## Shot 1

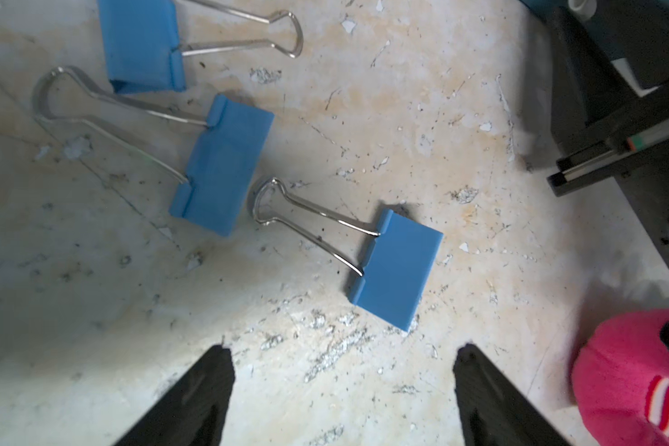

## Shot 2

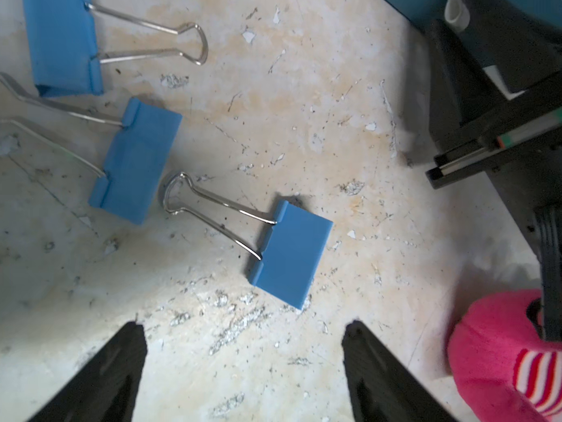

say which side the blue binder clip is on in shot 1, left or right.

left

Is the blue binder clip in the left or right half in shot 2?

left

